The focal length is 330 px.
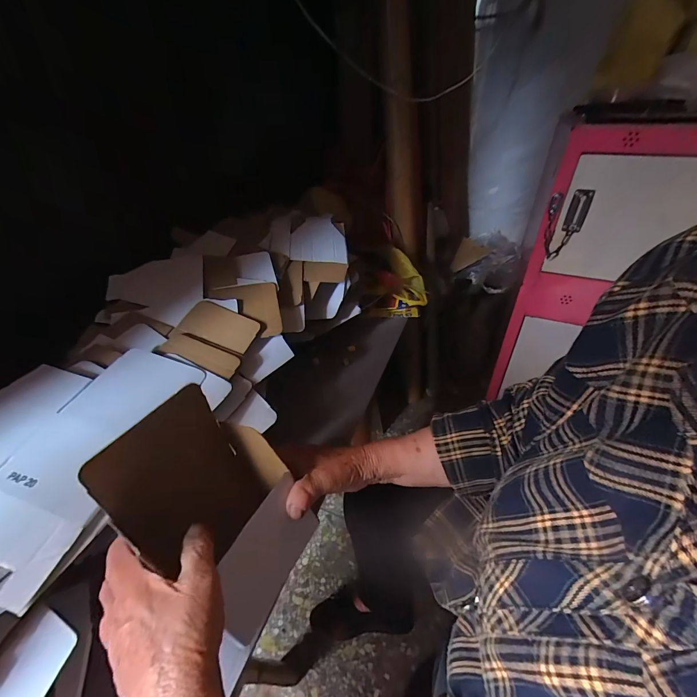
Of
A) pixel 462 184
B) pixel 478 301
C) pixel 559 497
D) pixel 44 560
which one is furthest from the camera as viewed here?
pixel 462 184

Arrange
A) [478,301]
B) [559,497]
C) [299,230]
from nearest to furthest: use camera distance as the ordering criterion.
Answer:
[559,497]
[299,230]
[478,301]

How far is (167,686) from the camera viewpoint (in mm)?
184

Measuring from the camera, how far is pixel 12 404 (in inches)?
14.47

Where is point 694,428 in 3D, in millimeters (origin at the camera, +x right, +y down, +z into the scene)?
(124, 29, 118)

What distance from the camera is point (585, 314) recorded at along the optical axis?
2.665ft

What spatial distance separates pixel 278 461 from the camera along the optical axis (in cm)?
31.1

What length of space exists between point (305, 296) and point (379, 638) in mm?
765

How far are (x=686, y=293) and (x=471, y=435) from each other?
0.743 ft

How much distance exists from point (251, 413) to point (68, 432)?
187mm

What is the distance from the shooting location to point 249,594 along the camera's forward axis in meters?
0.31

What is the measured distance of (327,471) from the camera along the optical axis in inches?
13.09

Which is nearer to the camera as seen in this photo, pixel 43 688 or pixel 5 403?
pixel 43 688

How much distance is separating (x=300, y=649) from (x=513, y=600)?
743 mm

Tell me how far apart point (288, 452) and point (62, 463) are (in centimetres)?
22.1

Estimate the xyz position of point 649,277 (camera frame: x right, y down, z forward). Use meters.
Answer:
(0.184, -0.043, 0.201)

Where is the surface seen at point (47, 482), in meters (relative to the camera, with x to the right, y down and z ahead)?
(-0.289, 0.128, 0.316)

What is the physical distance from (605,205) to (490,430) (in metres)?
0.67

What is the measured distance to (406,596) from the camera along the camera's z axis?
766 mm

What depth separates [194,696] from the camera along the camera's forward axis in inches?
7.19

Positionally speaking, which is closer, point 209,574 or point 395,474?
point 209,574

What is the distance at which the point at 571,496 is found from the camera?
0.633 feet

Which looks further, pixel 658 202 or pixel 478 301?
pixel 478 301
